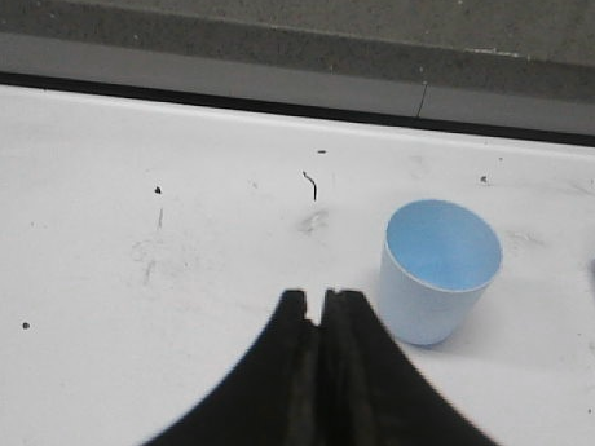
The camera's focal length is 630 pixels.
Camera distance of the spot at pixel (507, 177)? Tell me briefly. About 56.1 centimetres from the camera.
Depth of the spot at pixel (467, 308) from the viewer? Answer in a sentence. It's roughly 39.9 centimetres from the lens.
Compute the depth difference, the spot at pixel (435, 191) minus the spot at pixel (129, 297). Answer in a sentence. My estimate is 9.3 centimetres.
